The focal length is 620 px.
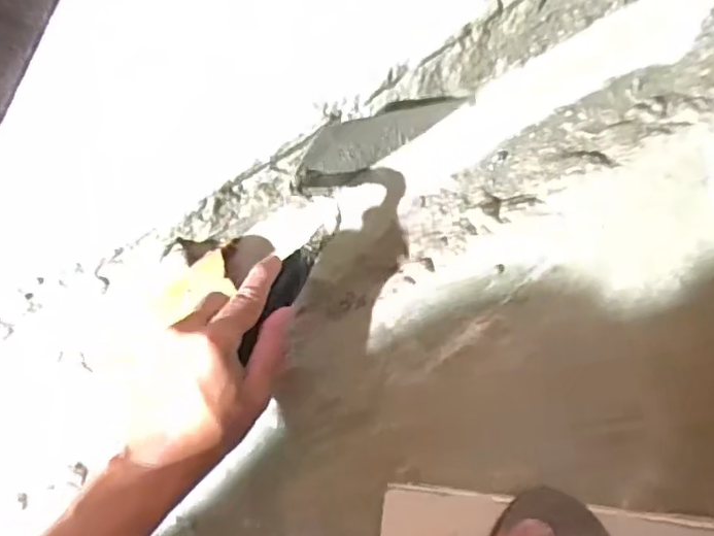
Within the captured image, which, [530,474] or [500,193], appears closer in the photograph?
[530,474]

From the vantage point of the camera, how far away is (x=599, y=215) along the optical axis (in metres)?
0.470

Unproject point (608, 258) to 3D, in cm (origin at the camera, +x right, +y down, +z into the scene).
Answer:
(19.0, -0.7, 46.7)

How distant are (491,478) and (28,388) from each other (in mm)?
371

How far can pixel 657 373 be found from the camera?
1.510 ft

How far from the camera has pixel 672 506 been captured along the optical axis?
0.449m

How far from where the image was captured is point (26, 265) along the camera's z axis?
19.08 inches

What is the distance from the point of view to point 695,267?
462mm

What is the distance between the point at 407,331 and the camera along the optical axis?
0.471 metres

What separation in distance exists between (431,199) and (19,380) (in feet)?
1.203

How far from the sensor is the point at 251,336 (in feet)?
1.363

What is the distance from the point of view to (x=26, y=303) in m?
0.490

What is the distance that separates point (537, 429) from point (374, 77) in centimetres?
29.9

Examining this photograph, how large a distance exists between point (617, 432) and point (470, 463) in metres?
0.112

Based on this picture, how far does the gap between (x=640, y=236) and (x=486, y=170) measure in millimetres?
132

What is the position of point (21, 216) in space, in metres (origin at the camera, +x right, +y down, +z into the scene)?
(-0.264, -0.040, 0.484)

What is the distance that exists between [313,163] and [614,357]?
27.2 cm

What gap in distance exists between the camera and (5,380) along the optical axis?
0.492 meters

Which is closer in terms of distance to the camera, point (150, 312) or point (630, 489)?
point (630, 489)

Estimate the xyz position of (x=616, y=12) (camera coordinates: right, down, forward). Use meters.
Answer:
(0.220, -0.217, 0.523)
